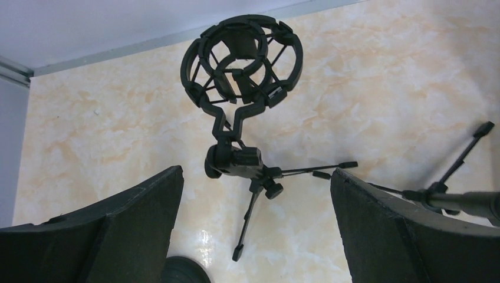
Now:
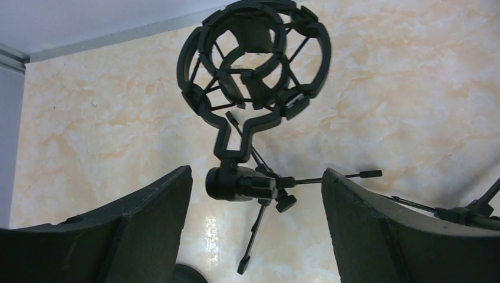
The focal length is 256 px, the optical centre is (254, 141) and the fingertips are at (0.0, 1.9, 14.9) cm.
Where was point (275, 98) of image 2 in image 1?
[260, 92]
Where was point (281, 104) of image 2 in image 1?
[264, 95]
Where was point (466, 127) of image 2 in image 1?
[426, 122]
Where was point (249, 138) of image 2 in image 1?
[240, 122]
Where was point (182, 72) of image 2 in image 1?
[185, 74]
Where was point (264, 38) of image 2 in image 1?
[250, 46]
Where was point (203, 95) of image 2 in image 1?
[203, 91]
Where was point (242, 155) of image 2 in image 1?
[234, 135]
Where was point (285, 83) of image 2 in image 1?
[268, 81]
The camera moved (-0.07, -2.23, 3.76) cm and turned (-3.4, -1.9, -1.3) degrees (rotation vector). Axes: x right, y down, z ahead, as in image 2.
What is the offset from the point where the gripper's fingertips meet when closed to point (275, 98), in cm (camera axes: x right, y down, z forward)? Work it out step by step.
Same point in image 1: (260, 92)
Lens distortion: small
Without the rotation = (260, 92) rotated by (3.4, 1.9, 1.3) degrees = (270, 76)
Parallax in y = 76 - 98 = -22 px
Pixels from centre = 76 - 141 = -65 px
Depth = (focal length × move down - pixels from centre × move ahead) / parallax = (256 × (-2.23) - (-65) × 3.76) / (-22) = (-570.88 - (-244.4)) / (-22) = -326.48 / (-22) = 14.8 cm
Right of the camera = (x - centre x) × depth / focal length = (275 - 254) × 14.8 / 256 = 1.2 cm
Down from the camera = (y - centre y) × depth / focal length = (98 - 141) × 14.8 / 256 = -2.5 cm
Offset = (right, down, depth) - fingertips = (1.2, -2.5, 14.8) - (0.0, 1.9, 14.9) = (1.2, -4.4, -0.1) cm
Between the fingers? no
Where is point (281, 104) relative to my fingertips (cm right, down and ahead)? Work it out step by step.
Same point in image 1: (264, 95)
Lens distortion: small
Without the rotation = (264, 95) rotated by (3.4, 1.9, 1.3) degrees = (274, 79)
Parallax in y = 79 - 104 = -25 px
Pixels from centre = 79 - 141 = -62 px
Depth = (focal length × move down - pixels from centre × move ahead) / parallax = (256 × (-2.23) - (-62) × 3.76) / (-25) = (-570.88 - (-233.12)) / (-25) = -337.76 / (-25) = 13.5 cm
Right of the camera = (x - centre x) × depth / focal length = (281 - 254) × 13.5 / 256 = 1.4 cm
Down from the camera = (y - centre y) × depth / focal length = (104 - 141) × 13.5 / 256 = -2.0 cm
Offset = (right, down, depth) - fingertips = (1.4, -2.0, 13.5) - (0.0, 1.9, 14.9) = (1.4, -3.9, -1.4) cm
Between the fingers? no
